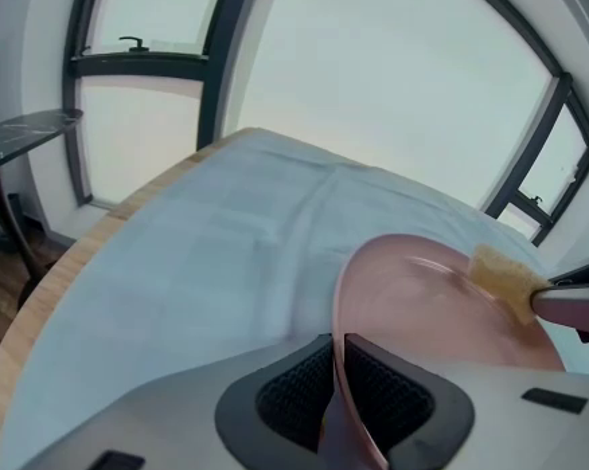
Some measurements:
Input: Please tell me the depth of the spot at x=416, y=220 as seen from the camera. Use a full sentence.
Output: From the lens, the spot at x=416, y=220 is about 32.2cm away.
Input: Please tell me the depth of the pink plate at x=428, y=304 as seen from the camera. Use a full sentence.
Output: From the lens, the pink plate at x=428, y=304 is about 15.0cm away.
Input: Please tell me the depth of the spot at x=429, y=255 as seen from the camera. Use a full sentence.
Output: From the lens, the spot at x=429, y=255 is about 18.3cm away.
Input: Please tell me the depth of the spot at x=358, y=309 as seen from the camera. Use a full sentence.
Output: From the lens, the spot at x=358, y=309 is about 13.9cm away.
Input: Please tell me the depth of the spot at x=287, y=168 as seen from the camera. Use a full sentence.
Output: From the lens, the spot at x=287, y=168 is about 35.4cm away.
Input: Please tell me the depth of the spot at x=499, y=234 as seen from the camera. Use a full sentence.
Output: From the lens, the spot at x=499, y=234 is about 43.4cm away.
